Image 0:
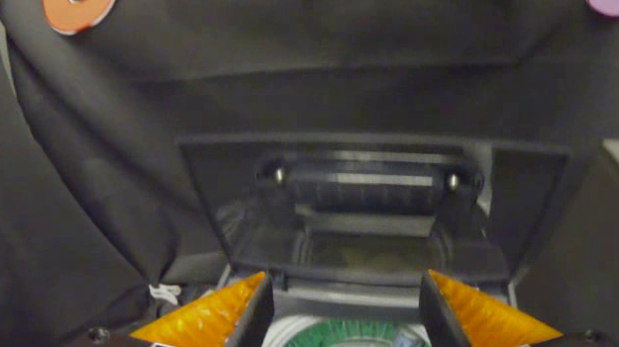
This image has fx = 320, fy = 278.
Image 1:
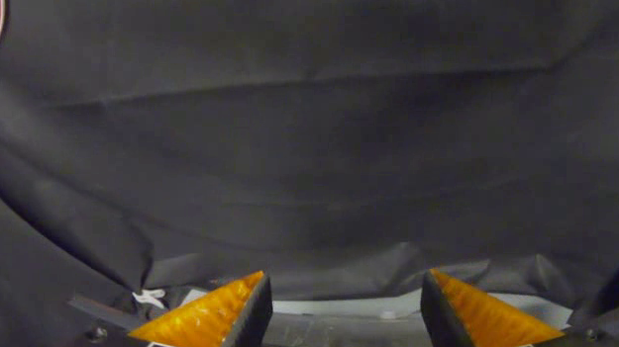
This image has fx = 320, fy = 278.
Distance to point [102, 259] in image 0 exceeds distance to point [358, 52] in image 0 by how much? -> 14.3in
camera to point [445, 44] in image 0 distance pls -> 16.9in
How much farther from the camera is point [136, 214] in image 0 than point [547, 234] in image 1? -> 11.2in
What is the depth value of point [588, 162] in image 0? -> 19.9in
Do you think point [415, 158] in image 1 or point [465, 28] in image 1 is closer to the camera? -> point [465, 28] in image 1
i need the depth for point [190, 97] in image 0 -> 22.6in
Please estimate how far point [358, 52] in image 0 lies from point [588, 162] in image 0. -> 22.5in
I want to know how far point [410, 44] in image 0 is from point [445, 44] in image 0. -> 2.3in
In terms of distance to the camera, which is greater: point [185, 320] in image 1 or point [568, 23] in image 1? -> point [568, 23] in image 1
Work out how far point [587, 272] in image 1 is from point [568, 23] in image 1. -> 29.8in
